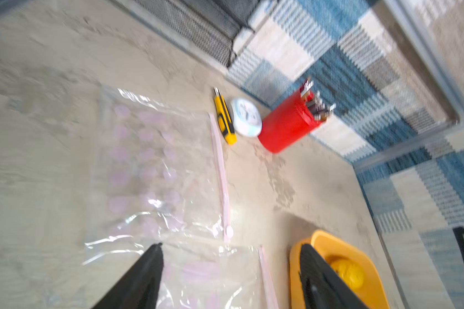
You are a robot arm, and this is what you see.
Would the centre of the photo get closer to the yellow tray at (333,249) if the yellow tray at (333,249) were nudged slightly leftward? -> yes
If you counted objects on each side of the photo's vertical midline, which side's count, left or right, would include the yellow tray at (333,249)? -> right
